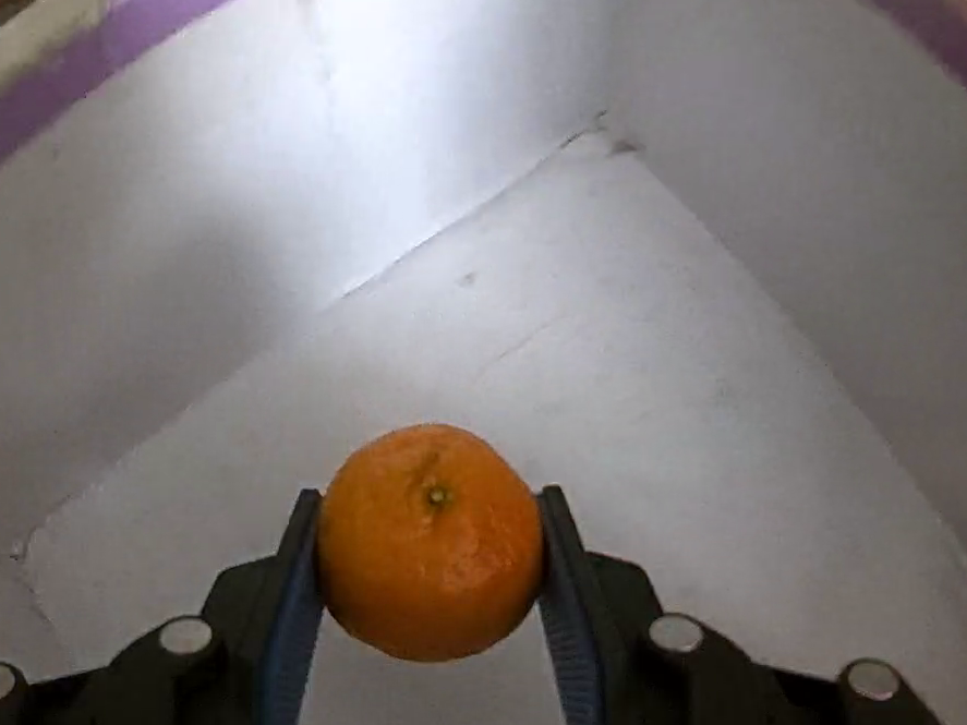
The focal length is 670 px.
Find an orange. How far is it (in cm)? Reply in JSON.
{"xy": [427, 530], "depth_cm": 9.3}
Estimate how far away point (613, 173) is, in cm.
20.1
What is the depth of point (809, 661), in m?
0.155
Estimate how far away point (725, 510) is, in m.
0.170
